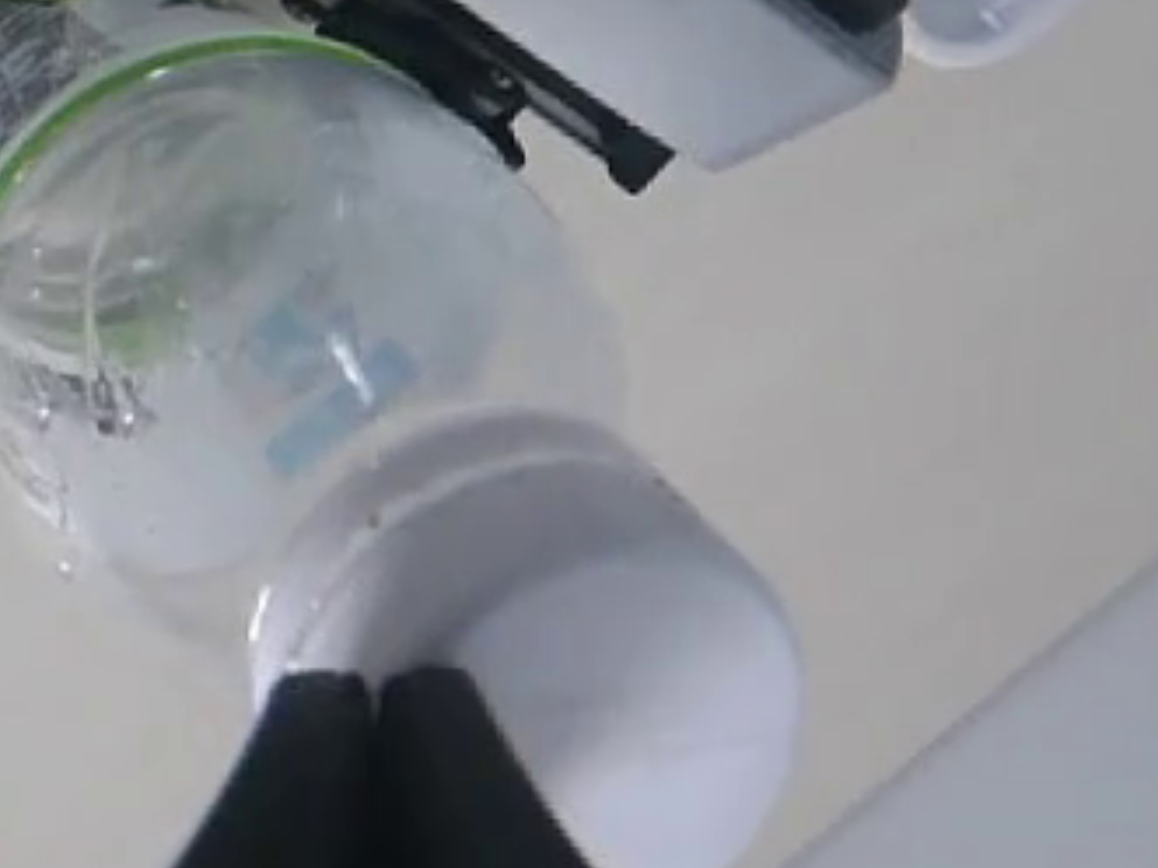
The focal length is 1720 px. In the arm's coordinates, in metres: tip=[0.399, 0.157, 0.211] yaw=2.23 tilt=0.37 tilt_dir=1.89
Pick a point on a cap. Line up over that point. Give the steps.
Cap: at (627, 670)
Where the gripper would land: (221, 506)
Gap right in the image ≈ 0.018 m
Gap up in the image ≈ 0.008 m, after correcting for the viewing angle (in raw pixels, the point is below the landing spot)
Image right, in the arm's axes = (cos(yaw), sin(yaw)) = (cos(2.23), sin(2.23)) = (-0.612, 0.790)
Image up, in the arm's axes = (-sin(yaw), cos(yaw)) = (-0.790, -0.612)
Move = gap right × image right + gap up × image up = 0.018 × (-0.612, 0.790) + 0.008 × (-0.790, -0.612) = (-0.017, 0.009) m
Target = tip + move = (0.399, 0.157) + (-0.017, 0.009) = (0.382, 0.166) m
Length of the move = √((-0.017)² + 0.009²) = 0.019 m
Lined up before moving (within 0.02 m)? 0.019 < 0.02, so yes
